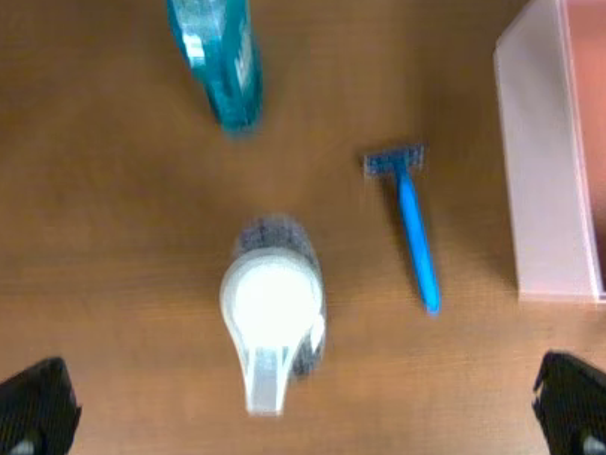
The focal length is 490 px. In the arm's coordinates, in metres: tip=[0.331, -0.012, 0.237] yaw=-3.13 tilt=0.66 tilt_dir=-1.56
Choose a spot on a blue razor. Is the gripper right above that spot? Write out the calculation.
Blue razor: pixel (394, 161)
Where the gripper would land: (308, 347)
Offset right in the image ≈ 0.060 m
Offset up in the image ≈ 0.119 m
Image right, in the arm's axes = (cos(yaw), sin(yaw)) = (cos(-3.13), sin(-3.13)) = (-1.000, -0.012)
Image up, in the arm's axes = (-sin(yaw), cos(yaw)) = (0.012, -1.000)
Move = offset right * image right + offset up * image up = 0.060 * (-1.000, -0.012) + 0.119 * (0.012, -1.000) = (-0.059, -0.120) m
Goal = tip + move = (0.331, -0.012) + (-0.059, -0.120) = (0.272, -0.132) m
Length of the move = sqrt((-0.059)^2 + (-0.120)^2) = 0.134 m
Lined up (within 0.02 m)? 0.134 >= 0.02, so no
